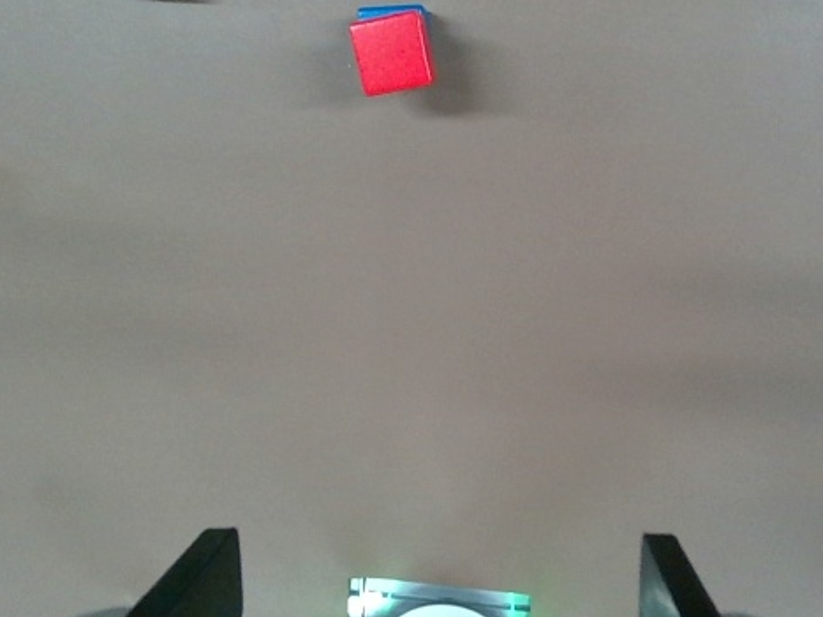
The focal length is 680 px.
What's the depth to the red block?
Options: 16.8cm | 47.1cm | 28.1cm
47.1cm
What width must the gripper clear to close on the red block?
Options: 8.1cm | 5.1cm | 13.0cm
5.1cm
